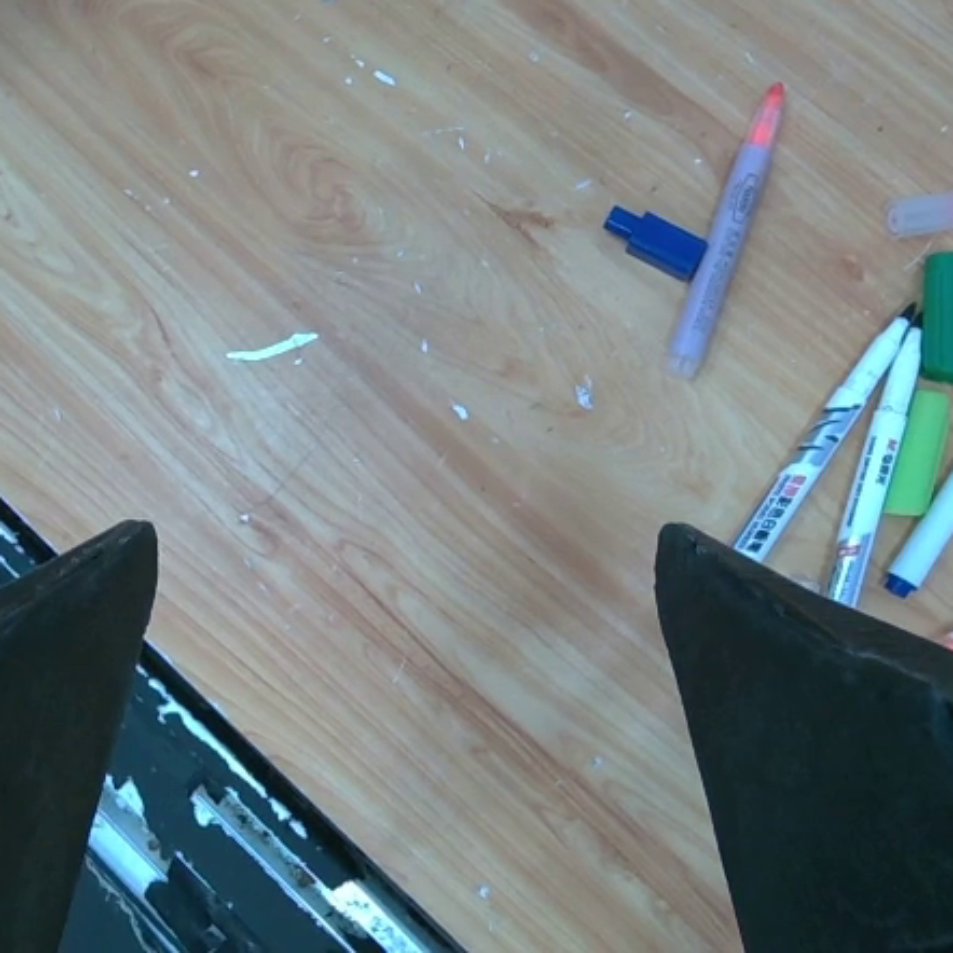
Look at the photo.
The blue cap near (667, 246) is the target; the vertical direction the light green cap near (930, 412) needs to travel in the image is up.
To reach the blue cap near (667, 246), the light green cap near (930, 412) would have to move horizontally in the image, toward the left.
